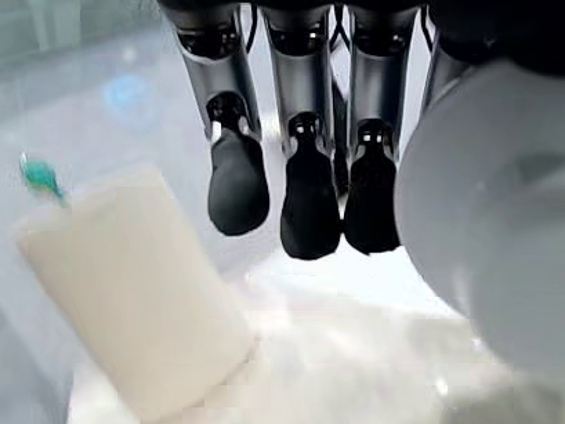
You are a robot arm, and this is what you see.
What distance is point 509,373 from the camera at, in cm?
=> 14.6 cm.
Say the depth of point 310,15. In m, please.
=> 0.101 m.
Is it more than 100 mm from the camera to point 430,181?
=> Nope.
